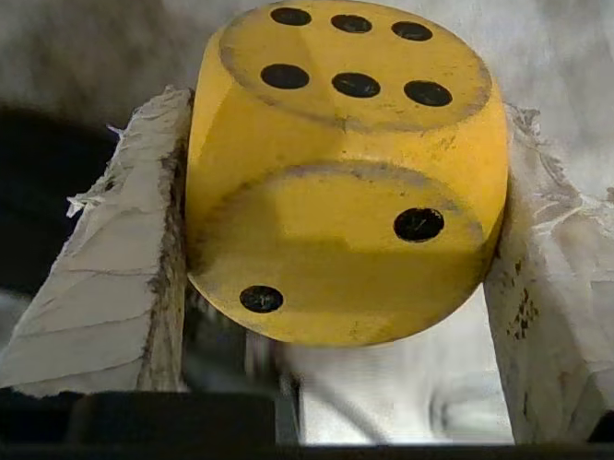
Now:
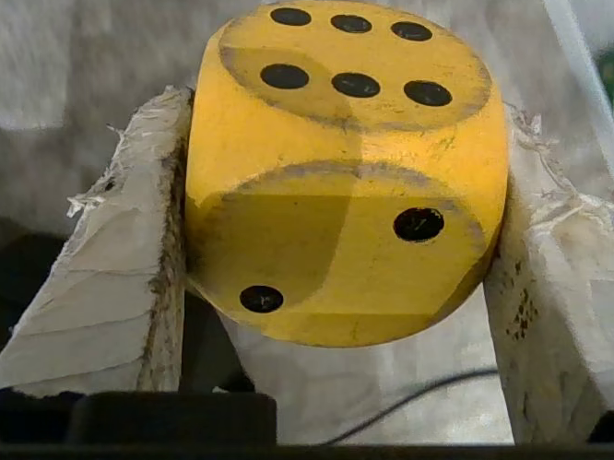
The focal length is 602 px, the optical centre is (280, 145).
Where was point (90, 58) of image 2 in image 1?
out of view
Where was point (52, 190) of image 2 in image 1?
[33, 88]
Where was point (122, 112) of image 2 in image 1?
[98, 7]
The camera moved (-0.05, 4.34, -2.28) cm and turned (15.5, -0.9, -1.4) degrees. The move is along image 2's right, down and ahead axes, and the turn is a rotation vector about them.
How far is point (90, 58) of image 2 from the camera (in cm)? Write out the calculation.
In image 1: out of view, so can't triangulate
Estimated depth ≈ 47.1 cm
